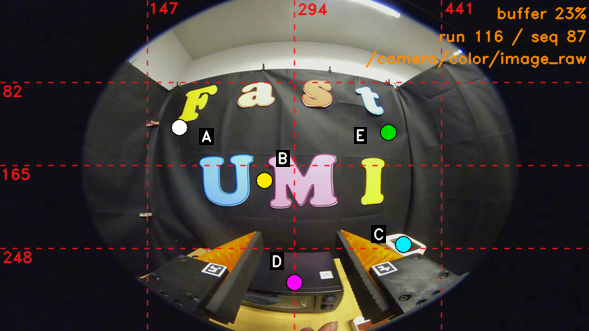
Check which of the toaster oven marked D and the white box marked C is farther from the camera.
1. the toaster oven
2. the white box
2.
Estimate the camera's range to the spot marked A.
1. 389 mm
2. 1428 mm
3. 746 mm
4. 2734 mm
3.
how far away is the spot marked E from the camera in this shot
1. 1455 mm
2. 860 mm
2.
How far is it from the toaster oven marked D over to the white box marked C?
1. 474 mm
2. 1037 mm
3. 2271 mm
1.
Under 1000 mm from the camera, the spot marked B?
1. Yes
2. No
1.
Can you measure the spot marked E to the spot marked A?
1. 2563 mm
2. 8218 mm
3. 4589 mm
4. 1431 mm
4.
